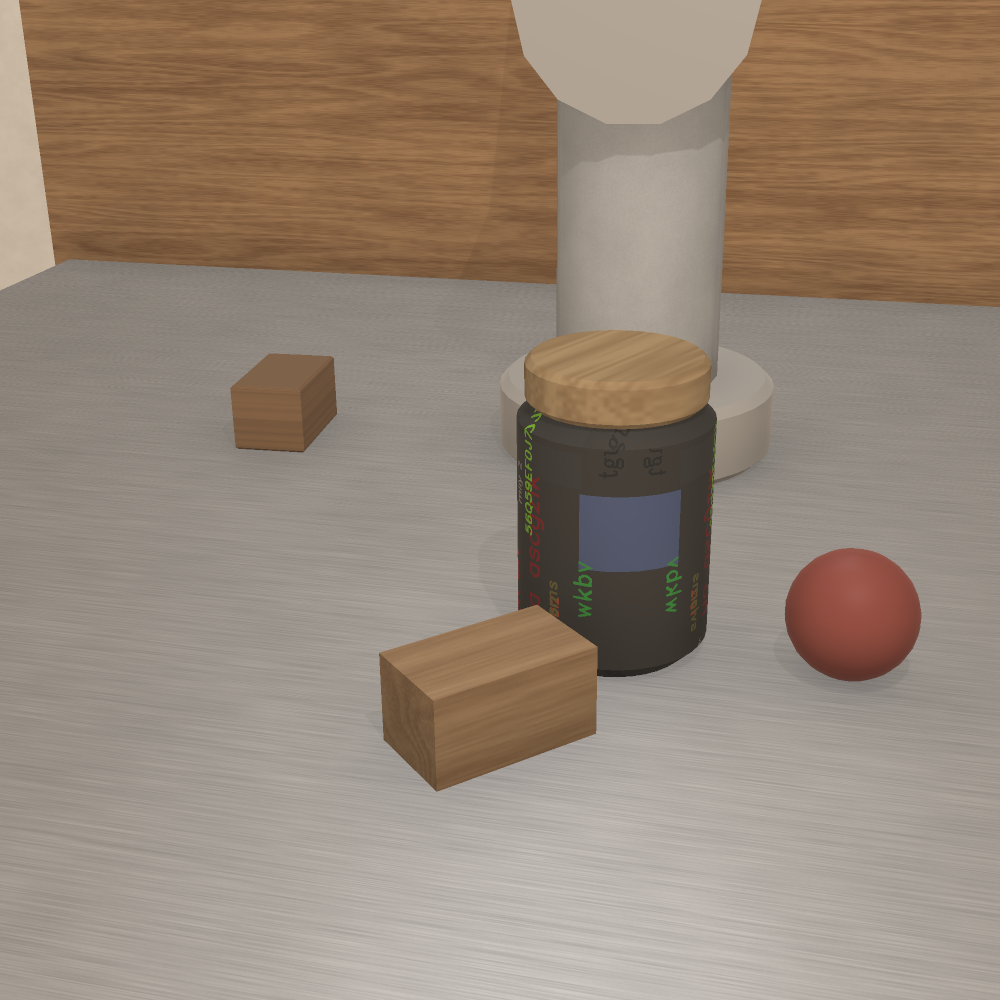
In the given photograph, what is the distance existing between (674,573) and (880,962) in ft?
0.47

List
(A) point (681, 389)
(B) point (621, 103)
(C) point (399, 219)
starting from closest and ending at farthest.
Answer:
(A) point (681, 389) → (B) point (621, 103) → (C) point (399, 219)

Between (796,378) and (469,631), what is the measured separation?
0.37m

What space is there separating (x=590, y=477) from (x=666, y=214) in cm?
19.3

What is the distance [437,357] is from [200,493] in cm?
21.4

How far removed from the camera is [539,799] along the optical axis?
404mm

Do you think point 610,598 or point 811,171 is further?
point 811,171

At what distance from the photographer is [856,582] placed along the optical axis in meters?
0.44

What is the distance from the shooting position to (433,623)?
0.50 metres

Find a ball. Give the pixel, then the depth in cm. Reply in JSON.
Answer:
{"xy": [853, 614], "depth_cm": 43.8}

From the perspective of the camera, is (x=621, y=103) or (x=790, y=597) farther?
(x=621, y=103)

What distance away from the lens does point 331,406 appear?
693mm

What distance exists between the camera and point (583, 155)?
58.6 cm

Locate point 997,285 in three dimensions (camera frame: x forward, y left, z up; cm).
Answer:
(86.6, -30.3, 13.1)

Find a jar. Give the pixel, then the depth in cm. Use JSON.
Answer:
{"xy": [618, 493], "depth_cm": 43.4}

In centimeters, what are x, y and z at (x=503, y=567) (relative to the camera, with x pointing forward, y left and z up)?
(54.3, -0.1, -2.6)

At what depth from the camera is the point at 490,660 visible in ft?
1.37

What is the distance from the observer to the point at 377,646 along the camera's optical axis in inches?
19.18

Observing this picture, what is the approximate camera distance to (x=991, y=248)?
0.86m
